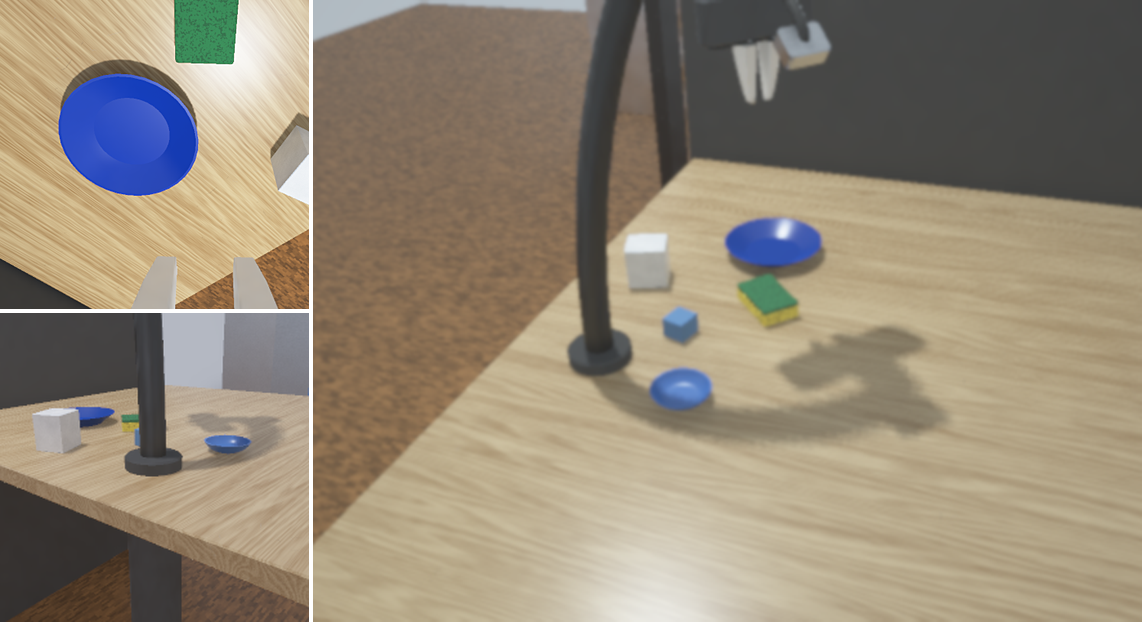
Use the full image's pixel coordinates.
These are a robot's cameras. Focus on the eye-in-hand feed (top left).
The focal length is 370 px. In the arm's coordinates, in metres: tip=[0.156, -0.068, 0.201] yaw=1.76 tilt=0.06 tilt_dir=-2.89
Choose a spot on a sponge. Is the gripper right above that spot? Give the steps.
Sponge: pixel (205, 31)
Spot straight below the gripper: (207, 29)
Gap right in the image ≈ -0.002 m
Gap up in the image ≈ -0.002 m
Image right, in the arm's axes = (cos(yaw), sin(yaw)) = (cos(1.76), sin(1.76)) = (-0.188, 0.982)
Image up, in the arm's axes = (-sin(yaw), cos(yaw)) = (-0.982, -0.188)
Move = gap right × image right + gap up × image up = -0.002 × (-0.188, 0.982) + (-0.002) × (-0.982, -0.188) = (0.002, -0.002) m
Target = tip + move = (0.156, -0.068) + (0.002, -0.002) = (0.158, -0.070) m
Length of the move = √(0.002² + (-0.002)²) = 0.003 m
Lined up (within 0.02 m)? 0.003 < 0.02, so yes
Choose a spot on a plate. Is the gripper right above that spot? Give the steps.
Plate: pixel (128, 134)
Spot straight below the gripper: (207, 29)
Gap right in the image ≈ -0.097 m
Gap up in the image ≈ -0.130 m
Image right, in the arm's axes = (cos(yaw), sin(yaw)) = (cos(1.76), sin(1.76)) = (-0.188, 0.982)
Image up, in the arm's axes = (-sin(yaw), cos(yaw)) = (-0.982, -0.188)
Move = gap right × image right + gap up × image up = -0.097 × (-0.188, 0.982) + (-0.130) × (-0.982, -0.188) = (0.146, -0.071) m
Target = tip + move = (0.156, -0.068) + (0.146, -0.071) = (0.302, -0.139) m
Length of the move = √(0.146² + (-0.071)²) = 0.162 m
Lined up (within 0.02 m)? 0.162 ≥ 0.02, so no
